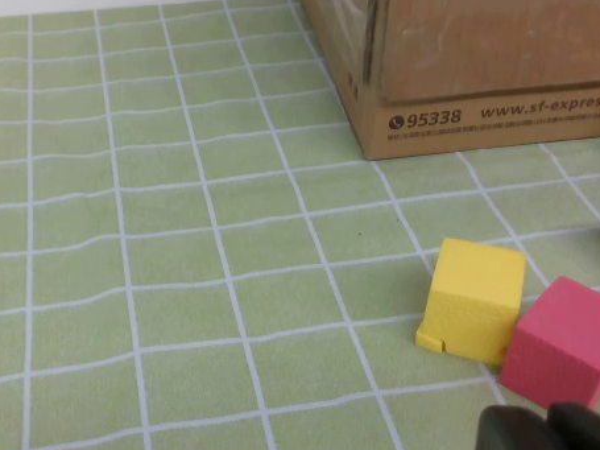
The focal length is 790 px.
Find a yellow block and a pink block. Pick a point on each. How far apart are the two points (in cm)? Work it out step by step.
Yellow block: pixel (479, 277), depth ~ 34.6 cm
Pink block: pixel (569, 343), depth ~ 31.7 cm
Offset across the image ~ 3.6 cm
Depth offset = 34.6 - 31.7 = 2.9 cm
Distance = sqrt(offset across the image**2 + depth offset**2) = sqrt(3.6**2 + 2.9**2) = 4.6 cm
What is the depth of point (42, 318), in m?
0.388
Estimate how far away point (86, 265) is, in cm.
41.5
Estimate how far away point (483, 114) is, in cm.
45.7
